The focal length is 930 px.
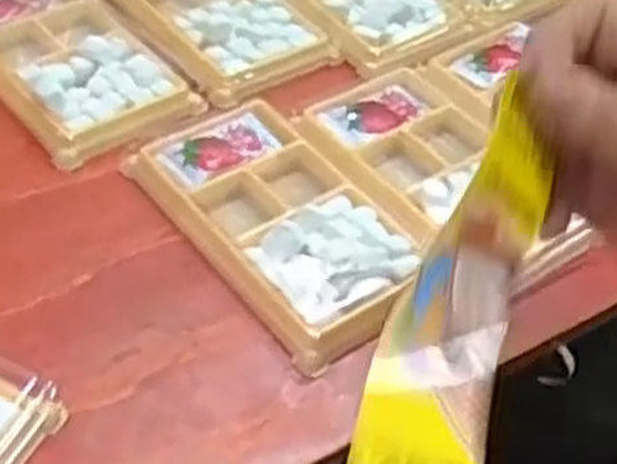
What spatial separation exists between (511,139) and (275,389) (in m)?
0.13

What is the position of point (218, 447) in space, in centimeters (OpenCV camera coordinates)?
(-3.2, 7.7, 33.0)

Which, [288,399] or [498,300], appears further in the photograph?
[288,399]

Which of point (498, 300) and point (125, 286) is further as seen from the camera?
point (125, 286)

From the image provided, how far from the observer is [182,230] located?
396 millimetres

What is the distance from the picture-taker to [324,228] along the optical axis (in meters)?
0.39

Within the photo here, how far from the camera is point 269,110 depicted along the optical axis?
443mm

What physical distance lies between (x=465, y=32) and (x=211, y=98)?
14.8cm

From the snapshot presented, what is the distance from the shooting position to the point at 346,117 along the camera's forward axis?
17.58 inches

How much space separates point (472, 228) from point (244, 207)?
0.15 meters

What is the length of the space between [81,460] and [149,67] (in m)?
0.21

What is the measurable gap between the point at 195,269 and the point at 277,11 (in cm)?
17.3

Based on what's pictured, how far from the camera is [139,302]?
1.217 feet

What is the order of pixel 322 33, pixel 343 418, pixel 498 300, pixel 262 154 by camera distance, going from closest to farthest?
pixel 498 300 < pixel 343 418 < pixel 262 154 < pixel 322 33

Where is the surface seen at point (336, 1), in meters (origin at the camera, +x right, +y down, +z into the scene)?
(0.015, -0.124, 0.504)

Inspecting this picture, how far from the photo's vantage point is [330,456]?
13.11 inches

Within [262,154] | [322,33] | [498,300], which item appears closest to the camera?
[498,300]

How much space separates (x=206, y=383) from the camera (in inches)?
13.65

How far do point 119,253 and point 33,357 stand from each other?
58 mm

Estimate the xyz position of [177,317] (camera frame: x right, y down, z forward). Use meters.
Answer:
(-0.052, 0.034, 0.367)

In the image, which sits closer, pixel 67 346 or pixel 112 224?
pixel 67 346

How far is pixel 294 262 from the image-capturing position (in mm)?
377

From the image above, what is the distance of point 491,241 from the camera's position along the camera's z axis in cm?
28.3
